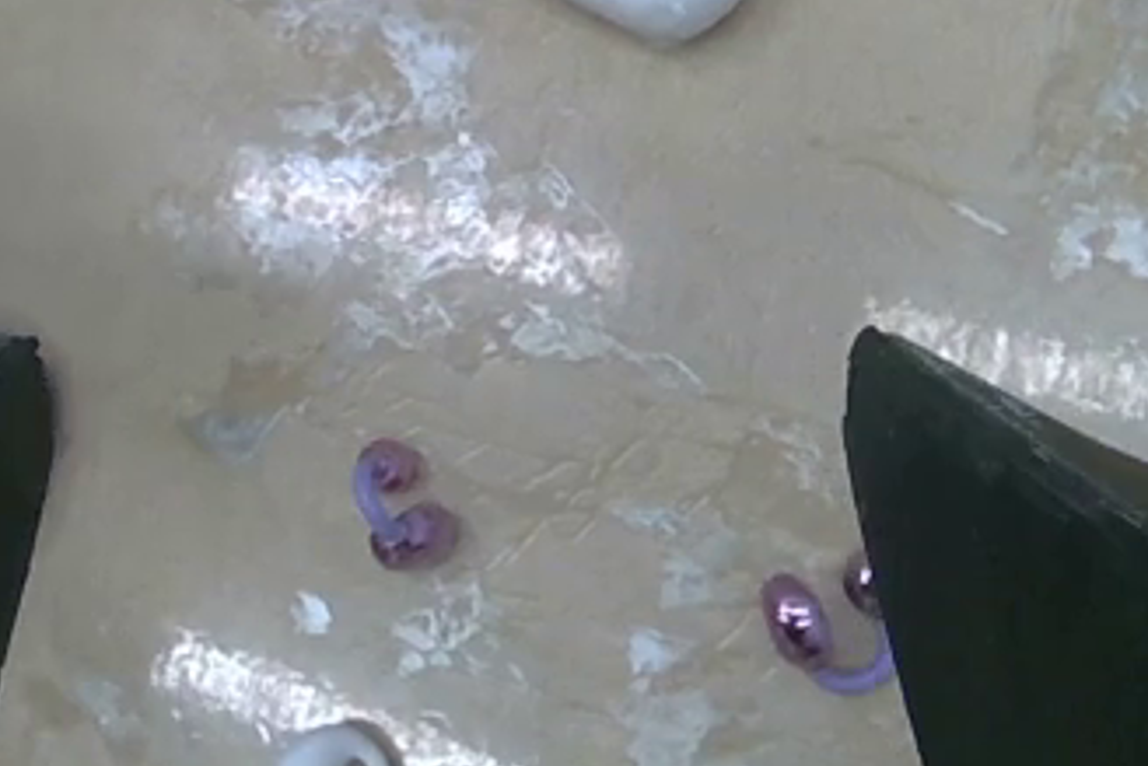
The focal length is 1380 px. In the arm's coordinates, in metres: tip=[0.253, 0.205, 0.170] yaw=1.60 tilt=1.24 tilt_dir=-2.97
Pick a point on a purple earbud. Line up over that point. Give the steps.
Purple earbud: at (414, 536)
Where the gripper would land: (728, 511)
Error right in the picture ≈ -0.064 m
Error up in the picture ≈ -0.004 m
Picture right, in the arm's axes = (cos(yaw), sin(yaw)) = (cos(1.60), sin(1.60)) = (-0.029, 1.000)
Picture up, in the arm's axes = (-sin(yaw), cos(yaw)) = (-1.000, -0.029)
Move = error right · picture right + error up · picture up = -0.064 · (-0.029, 1.000) + (-0.004) · (-1.000, -0.029) = (0.006, -0.064) m
Target = tip + move = (0.253, 0.205) + (0.006, -0.064) = (0.259, 0.141) m
Length of the move = √(0.006² + (-0.064)²) = 0.064 m
Lined up to begin with (within 0.02 m)? 0.064 ≥ 0.02, so no
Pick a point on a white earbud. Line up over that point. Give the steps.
White earbud: at (323, 757)
Where the gripper would land: (728, 511)
Error right in the picture ≈ -0.089 m
Error up in the picture ≈ -0.049 m
Picture right, in the arm's axes = (cos(yaw), sin(yaw)) = (cos(1.60), sin(1.60)) = (-0.029, 1.000)
Picture up, in the arm's axes = (-sin(yaw), cos(yaw)) = (-1.000, -0.029)
Move = error right · picture right + error up · picture up = -0.089 · (-0.029, 1.000) + (-0.049) · (-1.000, -0.029) = (0.052, -0.088) m
Target = tip + move = (0.253, 0.205) + (0.052, -0.088) = (0.305, 0.117) m
Length of the move = √(0.052² + (-0.088)²) = 0.102 m
Lined up to begin with (within 0.02 m)? 0.102 ≥ 0.02, so no
